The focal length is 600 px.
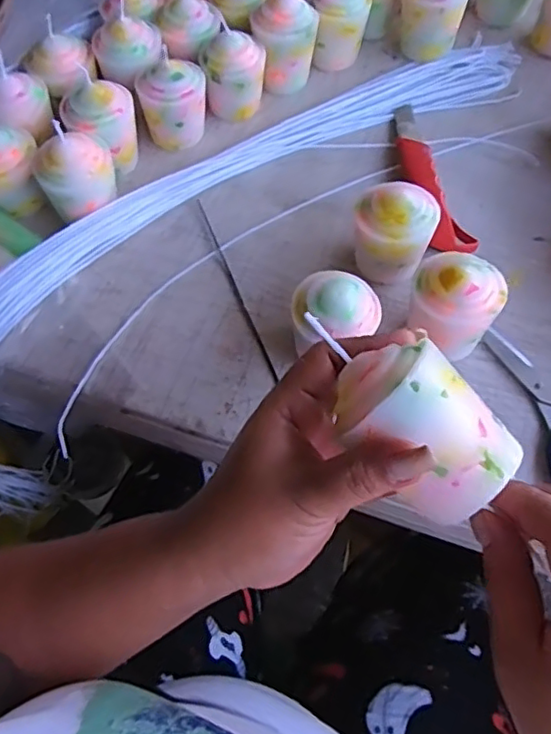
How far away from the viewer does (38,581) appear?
0.936 ft

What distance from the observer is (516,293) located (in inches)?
17.62

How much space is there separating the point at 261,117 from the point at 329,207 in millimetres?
123

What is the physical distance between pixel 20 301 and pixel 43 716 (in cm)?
27.6

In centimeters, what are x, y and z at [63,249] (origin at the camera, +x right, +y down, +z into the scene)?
(-15.6, -8.7, 43.0)

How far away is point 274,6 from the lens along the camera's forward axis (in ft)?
1.60

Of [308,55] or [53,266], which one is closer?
[53,266]

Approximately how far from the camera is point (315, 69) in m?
0.55

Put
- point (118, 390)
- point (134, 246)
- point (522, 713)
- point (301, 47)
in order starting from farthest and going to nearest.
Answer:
1. point (301, 47)
2. point (134, 246)
3. point (118, 390)
4. point (522, 713)

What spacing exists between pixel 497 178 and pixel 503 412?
8.39 inches

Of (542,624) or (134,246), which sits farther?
(134,246)

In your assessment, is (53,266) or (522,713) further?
(53,266)

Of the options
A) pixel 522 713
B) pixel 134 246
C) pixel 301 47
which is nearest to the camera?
pixel 522 713

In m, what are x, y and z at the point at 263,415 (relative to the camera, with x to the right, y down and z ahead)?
(-0.006, 0.021, 0.269)

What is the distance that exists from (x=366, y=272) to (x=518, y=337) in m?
0.12

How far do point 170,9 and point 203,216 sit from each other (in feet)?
0.63

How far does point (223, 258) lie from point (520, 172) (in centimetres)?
26.4

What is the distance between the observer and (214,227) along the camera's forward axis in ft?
1.57

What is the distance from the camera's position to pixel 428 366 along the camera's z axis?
237mm

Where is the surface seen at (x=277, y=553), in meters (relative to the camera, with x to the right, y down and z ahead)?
(0.001, 0.077, 0.250)

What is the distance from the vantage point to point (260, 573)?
0.26m

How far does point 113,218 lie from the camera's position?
447 millimetres

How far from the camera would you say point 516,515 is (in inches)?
9.34
